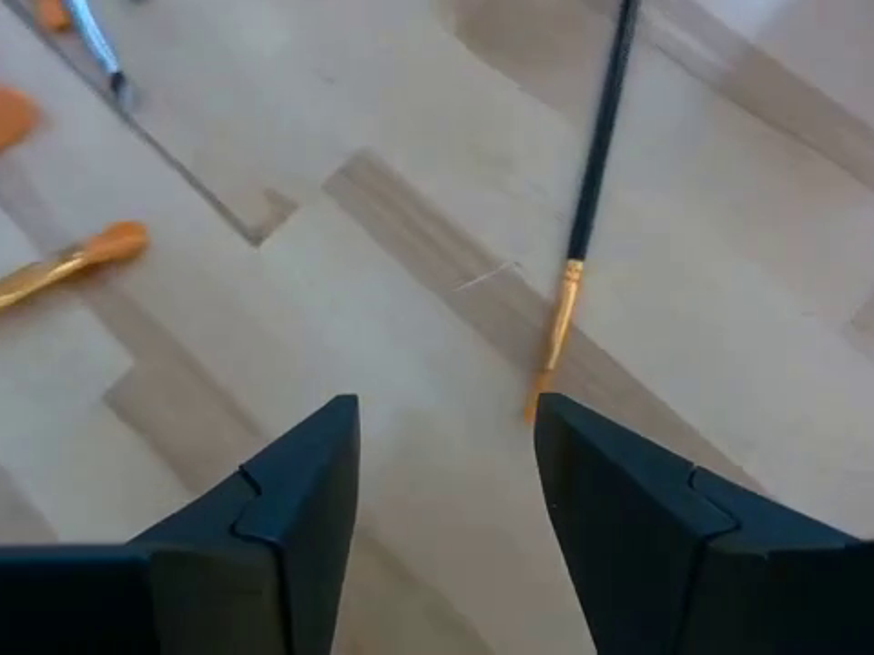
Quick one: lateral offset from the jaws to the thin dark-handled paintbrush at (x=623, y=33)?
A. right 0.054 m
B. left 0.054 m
A
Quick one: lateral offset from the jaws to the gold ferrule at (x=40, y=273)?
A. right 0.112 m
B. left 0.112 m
B
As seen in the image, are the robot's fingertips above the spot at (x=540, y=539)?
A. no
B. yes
B
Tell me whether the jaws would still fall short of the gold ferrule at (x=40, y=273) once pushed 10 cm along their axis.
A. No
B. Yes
A
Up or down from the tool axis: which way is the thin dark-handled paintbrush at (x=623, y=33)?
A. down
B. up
B
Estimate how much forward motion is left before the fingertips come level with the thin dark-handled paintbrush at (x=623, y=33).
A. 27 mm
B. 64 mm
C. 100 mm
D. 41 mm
C
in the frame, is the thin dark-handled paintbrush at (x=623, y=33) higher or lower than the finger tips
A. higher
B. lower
A
